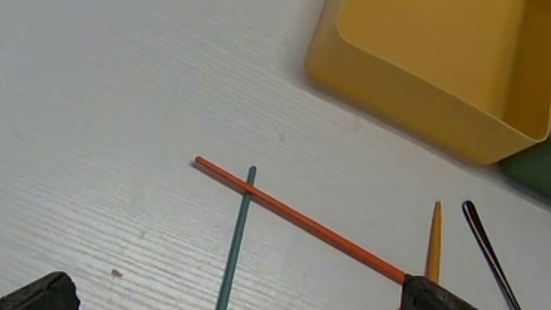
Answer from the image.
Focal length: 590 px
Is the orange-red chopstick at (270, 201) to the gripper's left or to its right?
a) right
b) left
a

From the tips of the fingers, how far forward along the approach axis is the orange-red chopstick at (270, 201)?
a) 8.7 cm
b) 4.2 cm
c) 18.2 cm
c

